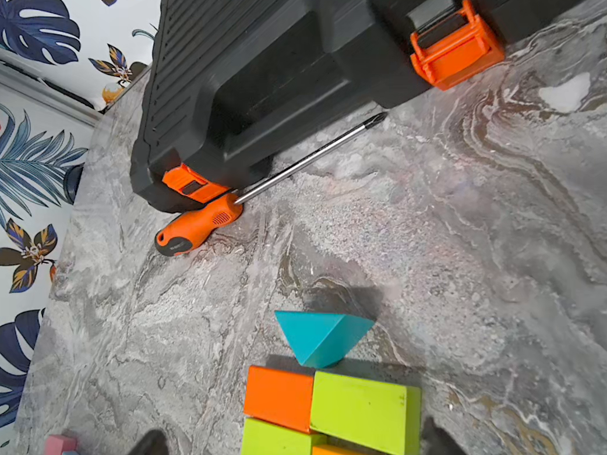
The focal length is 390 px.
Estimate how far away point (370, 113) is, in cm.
28.1
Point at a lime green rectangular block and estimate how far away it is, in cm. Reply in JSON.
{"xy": [367, 413], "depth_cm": 20.2}
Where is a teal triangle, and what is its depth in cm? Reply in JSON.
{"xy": [324, 335], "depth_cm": 21.7}
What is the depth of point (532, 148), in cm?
19.6
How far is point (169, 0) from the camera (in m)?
0.43
